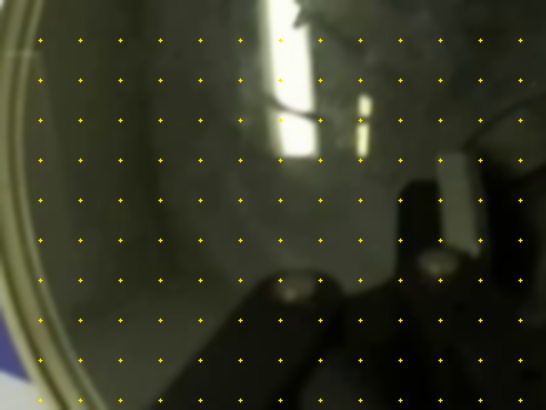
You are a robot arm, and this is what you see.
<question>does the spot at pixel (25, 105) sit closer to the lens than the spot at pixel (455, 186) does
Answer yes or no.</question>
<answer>no</answer>
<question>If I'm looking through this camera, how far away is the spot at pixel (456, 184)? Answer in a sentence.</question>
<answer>Looking through the camera, the spot at pixel (456, 184) is about 14.9 cm away.</answer>
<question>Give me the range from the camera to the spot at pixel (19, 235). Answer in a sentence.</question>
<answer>In camera coordinates, the spot at pixel (19, 235) has a depth of 22.2 cm.</answer>
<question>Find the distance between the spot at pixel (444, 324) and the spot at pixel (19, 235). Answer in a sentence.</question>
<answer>The spot at pixel (444, 324) and the spot at pixel (19, 235) sit about 13.4 cm from each other.</answer>
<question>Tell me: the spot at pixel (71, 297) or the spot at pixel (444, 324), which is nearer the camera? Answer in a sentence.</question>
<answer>The nearer to the camera, of the spot at pixel (71, 297) and the spot at pixel (444, 324), is the spot at pixel (444, 324).</answer>
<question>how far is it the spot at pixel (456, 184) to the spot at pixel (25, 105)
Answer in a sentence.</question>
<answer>The distance of the spot at pixel (456, 184) from the spot at pixel (25, 105) is about 10.9 cm.</answer>
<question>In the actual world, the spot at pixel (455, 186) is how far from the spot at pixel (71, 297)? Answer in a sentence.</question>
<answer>The direct distance between the spot at pixel (455, 186) and the spot at pixel (71, 297) works out to 11.9 cm.</answer>
